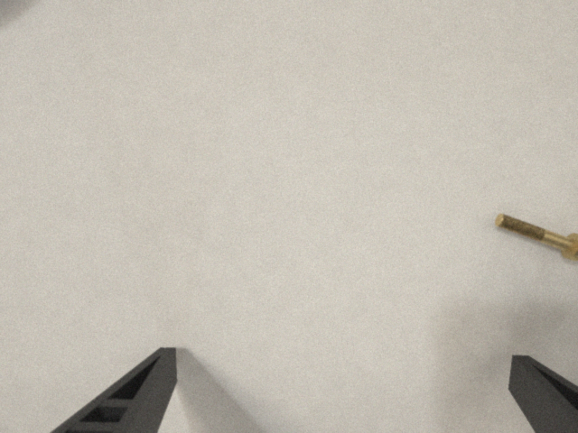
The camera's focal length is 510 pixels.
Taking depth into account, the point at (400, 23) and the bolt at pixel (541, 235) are 52 mm apart.
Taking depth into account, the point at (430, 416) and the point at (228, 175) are 75 mm apart.
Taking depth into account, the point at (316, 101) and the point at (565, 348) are 80 mm apart.
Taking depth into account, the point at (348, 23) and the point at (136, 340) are 83 mm apart.
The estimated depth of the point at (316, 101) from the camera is 103 mm.
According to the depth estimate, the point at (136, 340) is 118 mm from the camera.
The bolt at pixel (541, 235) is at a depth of 106 mm.
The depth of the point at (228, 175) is 107 mm.
